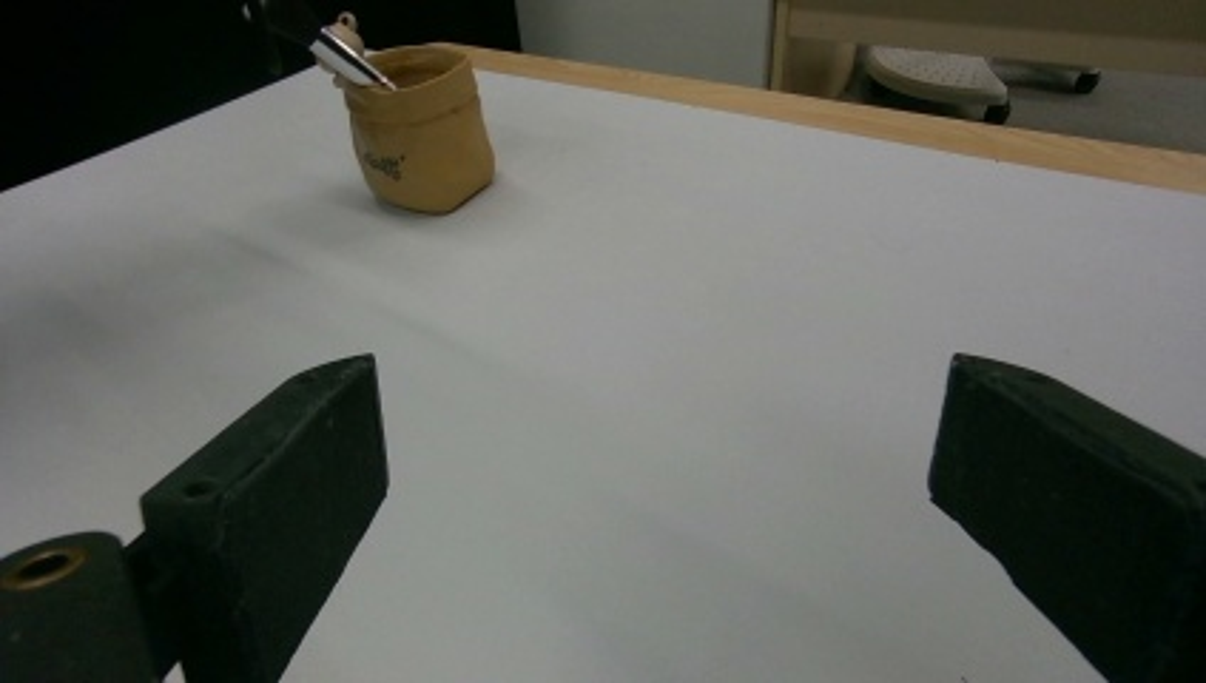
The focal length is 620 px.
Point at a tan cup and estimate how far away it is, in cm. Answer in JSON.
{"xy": [419, 140], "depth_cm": 34.5}
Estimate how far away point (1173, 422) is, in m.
0.22
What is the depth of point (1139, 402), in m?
0.23
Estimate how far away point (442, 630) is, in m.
0.19
